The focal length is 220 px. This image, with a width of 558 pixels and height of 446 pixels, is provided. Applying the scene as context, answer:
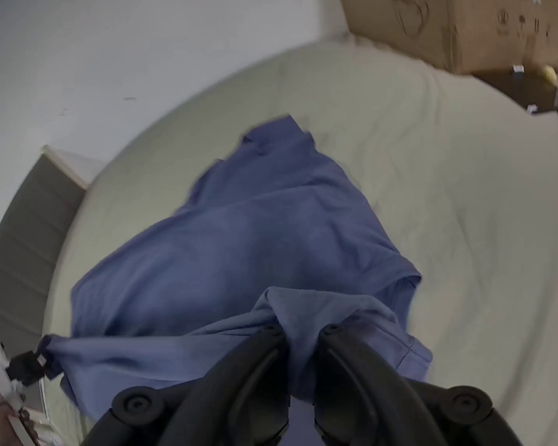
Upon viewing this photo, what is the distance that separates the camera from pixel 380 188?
21.0 centimetres

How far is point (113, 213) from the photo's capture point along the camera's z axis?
473 mm

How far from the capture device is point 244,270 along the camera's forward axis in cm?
21.2

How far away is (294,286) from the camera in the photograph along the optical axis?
7.19 inches

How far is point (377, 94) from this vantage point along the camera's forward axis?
0.996 ft

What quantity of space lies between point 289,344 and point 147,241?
273 mm

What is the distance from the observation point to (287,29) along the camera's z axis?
2.064 ft

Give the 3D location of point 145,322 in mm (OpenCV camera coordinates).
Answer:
(-167, 120, 226)

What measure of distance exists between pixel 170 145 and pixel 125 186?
18.0 cm

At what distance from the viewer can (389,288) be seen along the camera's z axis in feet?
0.495

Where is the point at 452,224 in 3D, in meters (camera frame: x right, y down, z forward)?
(0.157, 0.001, 0.160)

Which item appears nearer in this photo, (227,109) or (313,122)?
(313,122)

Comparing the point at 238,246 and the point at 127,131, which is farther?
the point at 127,131

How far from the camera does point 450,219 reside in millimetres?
163

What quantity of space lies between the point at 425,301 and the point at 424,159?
0.520ft

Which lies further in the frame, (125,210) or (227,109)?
(227,109)

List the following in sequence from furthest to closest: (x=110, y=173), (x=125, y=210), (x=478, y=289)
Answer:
(x=110, y=173) → (x=125, y=210) → (x=478, y=289)

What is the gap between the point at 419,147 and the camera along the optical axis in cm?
21.8

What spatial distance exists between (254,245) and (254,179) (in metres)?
0.091

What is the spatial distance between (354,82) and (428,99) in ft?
0.493

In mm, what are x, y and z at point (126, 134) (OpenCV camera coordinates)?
(-729, -412, 839)

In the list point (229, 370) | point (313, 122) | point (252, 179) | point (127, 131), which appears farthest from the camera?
point (127, 131)

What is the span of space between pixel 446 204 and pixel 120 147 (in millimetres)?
1233
